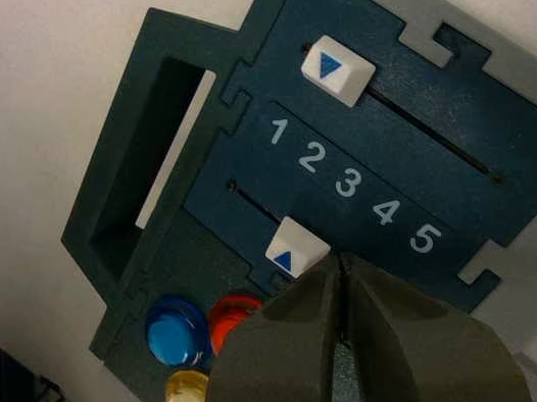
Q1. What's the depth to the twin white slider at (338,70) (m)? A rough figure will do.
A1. Approximately 0.12 m.

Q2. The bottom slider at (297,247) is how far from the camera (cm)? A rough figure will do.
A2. Approximately 15 cm.

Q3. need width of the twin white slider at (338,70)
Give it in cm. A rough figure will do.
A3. Approximately 2 cm.

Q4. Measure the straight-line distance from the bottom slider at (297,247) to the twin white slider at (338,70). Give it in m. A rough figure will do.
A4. Approximately 0.06 m.

